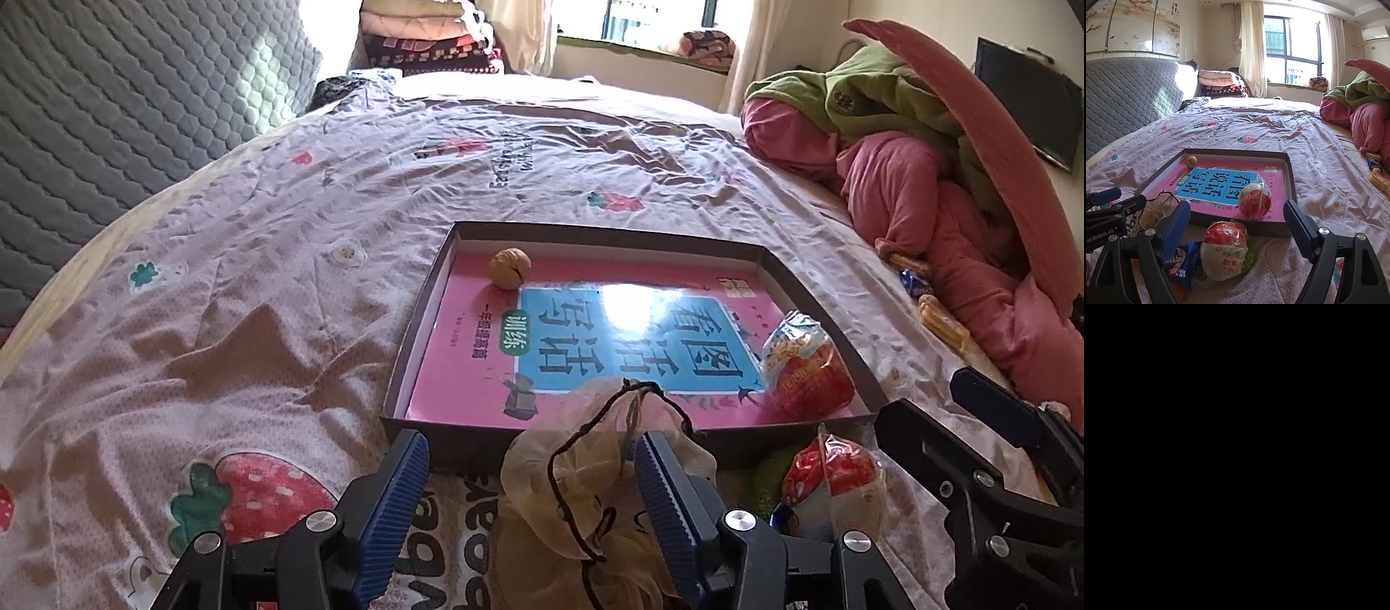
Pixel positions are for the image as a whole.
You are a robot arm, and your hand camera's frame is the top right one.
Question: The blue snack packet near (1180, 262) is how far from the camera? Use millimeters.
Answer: 120 millimeters

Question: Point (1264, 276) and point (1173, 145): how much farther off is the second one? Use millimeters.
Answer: 350 millimeters

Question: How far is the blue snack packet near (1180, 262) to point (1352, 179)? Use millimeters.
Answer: 398 millimeters

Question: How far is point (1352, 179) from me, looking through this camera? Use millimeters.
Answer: 276 millimeters

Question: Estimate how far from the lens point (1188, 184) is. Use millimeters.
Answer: 303 millimeters

